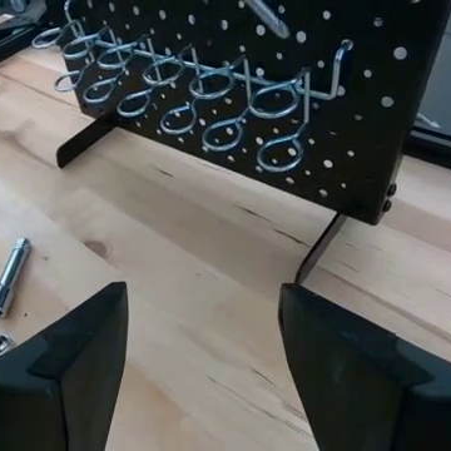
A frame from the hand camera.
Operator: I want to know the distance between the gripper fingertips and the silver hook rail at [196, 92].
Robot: Around 218mm.
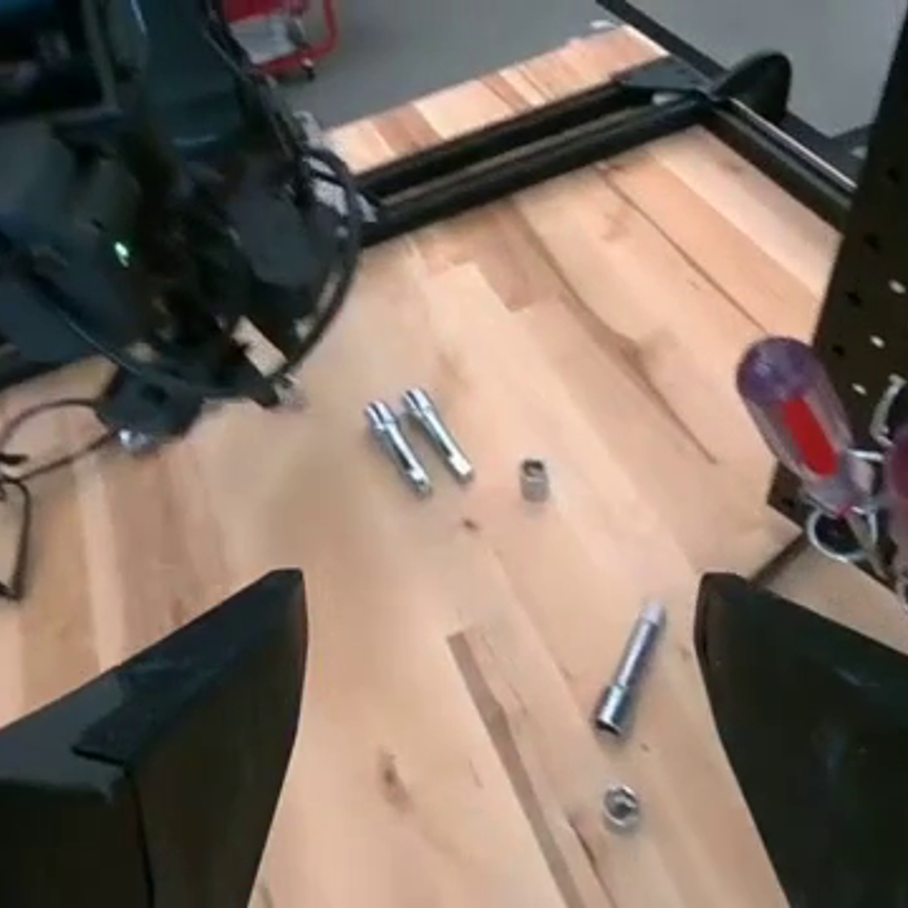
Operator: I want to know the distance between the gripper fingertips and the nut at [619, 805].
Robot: Around 288mm.
